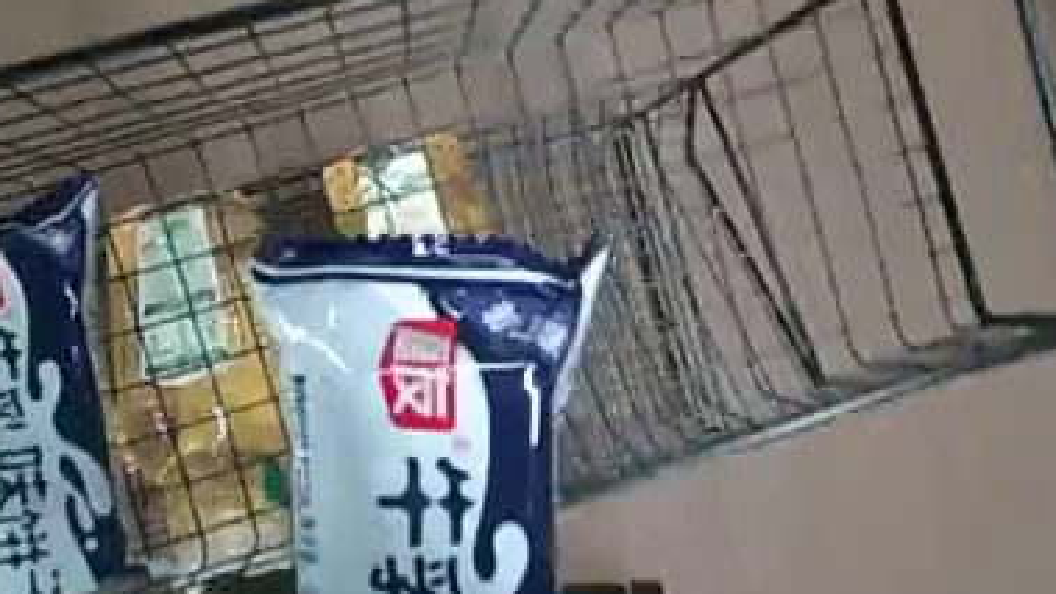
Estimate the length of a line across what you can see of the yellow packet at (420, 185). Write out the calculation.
Real span ≈ 5.9 cm
Edges: (324, 185), (475, 185)
Span in pixels = 475 - 324 = 151 px
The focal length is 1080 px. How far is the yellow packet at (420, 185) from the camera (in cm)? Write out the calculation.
Depth = focal length × real span / span in pixels = 1080 × 5.9 / 151 = 42.2 cm
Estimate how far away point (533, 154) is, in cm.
61.4
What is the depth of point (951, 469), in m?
0.647
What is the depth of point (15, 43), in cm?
58.0
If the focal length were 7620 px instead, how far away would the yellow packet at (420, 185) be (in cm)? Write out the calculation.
Depth = focal length × real span / span in pixels = 7620 × 5.9 / 151 = 297.7 cm
